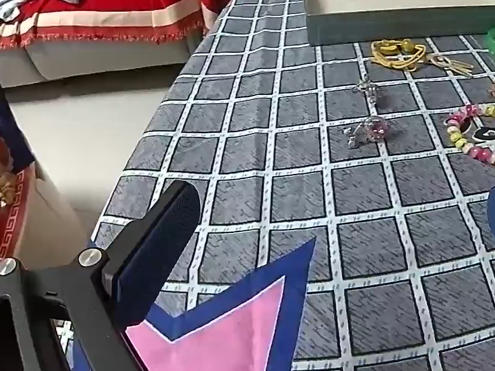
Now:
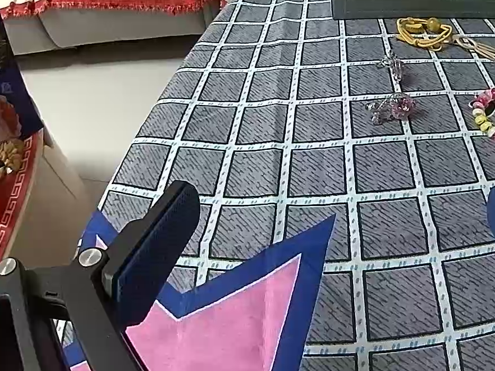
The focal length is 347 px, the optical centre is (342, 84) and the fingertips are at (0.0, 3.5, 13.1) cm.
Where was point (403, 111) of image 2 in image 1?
[378, 134]
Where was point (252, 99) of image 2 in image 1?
[233, 129]
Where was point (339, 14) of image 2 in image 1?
[315, 40]
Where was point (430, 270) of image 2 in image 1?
[409, 285]
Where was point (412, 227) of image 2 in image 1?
[390, 245]
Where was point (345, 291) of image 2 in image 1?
[328, 309]
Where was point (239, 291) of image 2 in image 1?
[228, 313]
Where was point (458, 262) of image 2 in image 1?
[437, 276]
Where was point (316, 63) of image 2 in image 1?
[293, 90]
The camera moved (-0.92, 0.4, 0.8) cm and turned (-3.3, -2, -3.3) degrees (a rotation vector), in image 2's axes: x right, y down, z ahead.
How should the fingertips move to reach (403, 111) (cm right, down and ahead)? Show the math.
Same point in image 1: (378, 134)
Lens distortion: small
Without the rotation = (378, 134) rotated by (3.3, 2, 3.3) degrees = (388, 116)
Disparity in x = 388 − 403 = -15 px
Pixels from centre = 388 − 342 = 46 px
Depth = (focal length × move right − pixels from centre × move ahead) ÷ disparity = (347 × (-0.92) − 46 × 0.8) ÷ (-15) = (-319.24 − 36.8) ÷ (-15) = -356.04 ÷ (-15) = 23.7 cm
Right of the camera = (x − centre x) × depth ÷ focal length = (403 − 342) × 23.7 ÷ 347 = 4.2 cm
Down from the camera = (y − centre y) × depth ÷ focal length = (111 − 84) × 23.7 ÷ 347 = 1.8 cm
From the fingertips = (right, down, depth) − fingertips = (4.2, 1.8, 23.7) − (0.0, 3.5, 13.1) = (4.2, -1.7, 10.6) cm
Would the fingertips close on that exact spot? no
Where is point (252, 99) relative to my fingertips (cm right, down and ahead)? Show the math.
Same point in image 1: (233, 129)
Lens distortion: small
Without the rotation = (233, 129) rotated by (3.3, 2, 3.3) degrees = (245, 103)
Disparity in x = 245 − 252 = -7 px, too small to triangulate
Depth ≈ 25.8 cm
Right of the camera ≈ -6.9 cm
Down from the camera ≈ 1.2 cm
From the fingertips = (right, down, depth) − fingertips = (-6.9, 1.2, 25.8) − (0.0, 3.5, 13.1) = (-6.9, -2.3, 12.7) cm
Would the fingertips close on that exact spot? no
